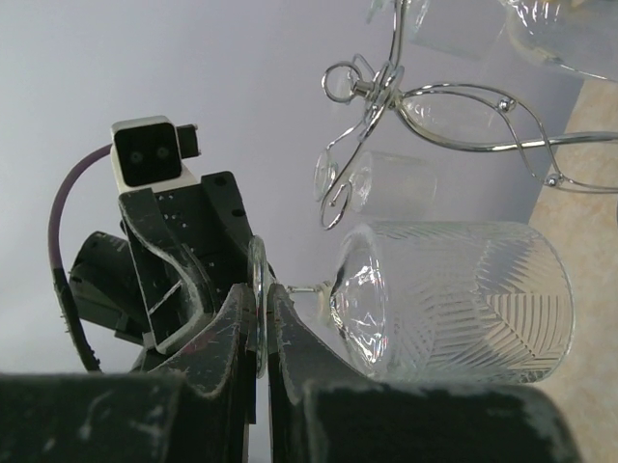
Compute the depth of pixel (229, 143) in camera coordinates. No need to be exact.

Close to 65 centimetres.

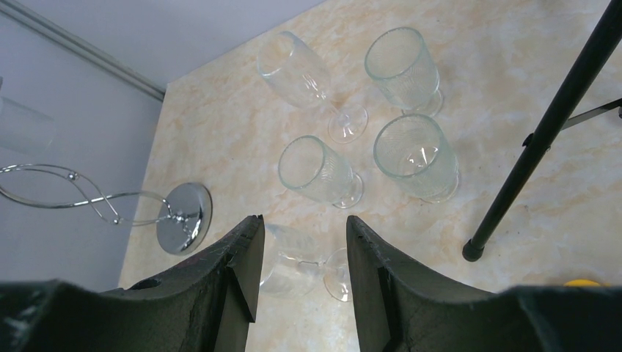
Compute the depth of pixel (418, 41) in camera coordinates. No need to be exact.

Close to 35 centimetres.

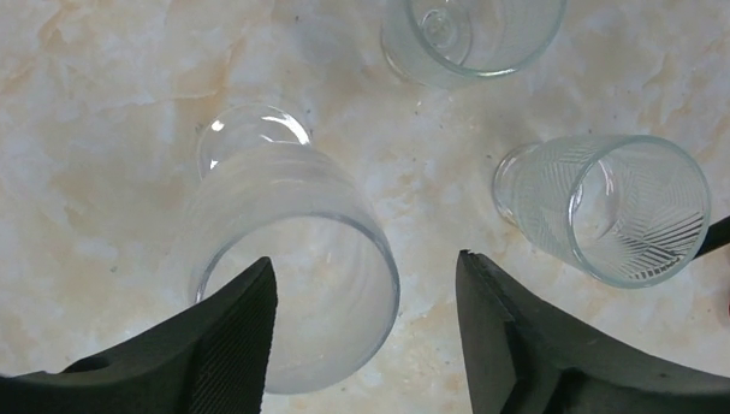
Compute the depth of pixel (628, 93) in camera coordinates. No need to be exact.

Close to 33 centimetres.

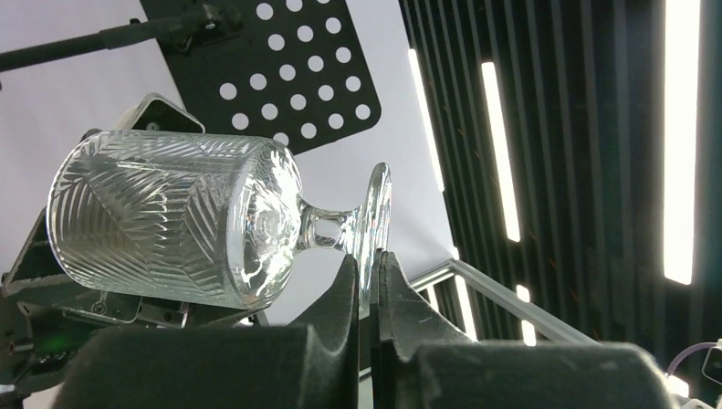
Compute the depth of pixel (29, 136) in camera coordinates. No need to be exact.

Close to 69 centimetres.

